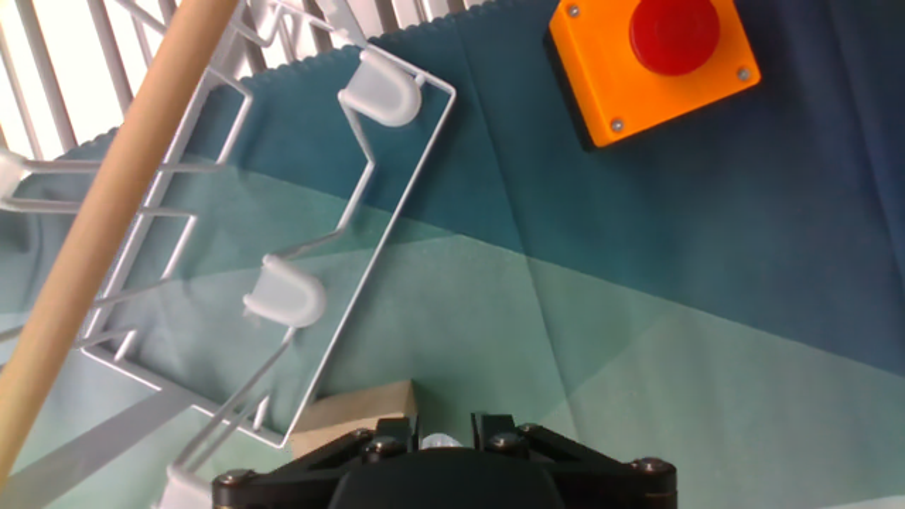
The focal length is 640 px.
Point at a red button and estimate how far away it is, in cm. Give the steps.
Pixel: (673, 33)
Edge pixels: (631, 38), (719, 38)
Size in pixels = 719 - 631 = 88 px
Real size: about 3.9 cm
Distance = focal length * real size / size in pixels = 640 * 3.9 / 88 = 28.4 cm
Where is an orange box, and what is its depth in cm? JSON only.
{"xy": [629, 98], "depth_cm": 30.8}
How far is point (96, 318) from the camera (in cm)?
37.0
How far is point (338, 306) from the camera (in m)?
0.376
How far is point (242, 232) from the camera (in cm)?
37.4
